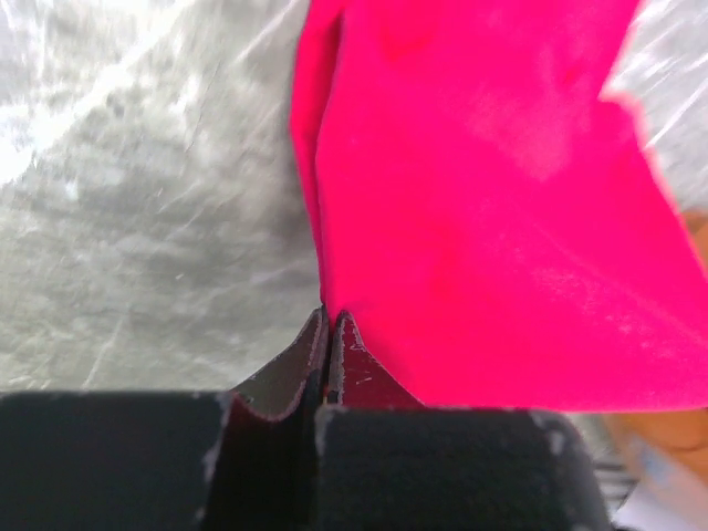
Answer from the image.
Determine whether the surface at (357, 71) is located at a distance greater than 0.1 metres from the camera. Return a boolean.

True

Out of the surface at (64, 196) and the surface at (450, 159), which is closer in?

The surface at (64, 196), it seems.

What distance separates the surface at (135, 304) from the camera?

Looks like 0.22 metres.

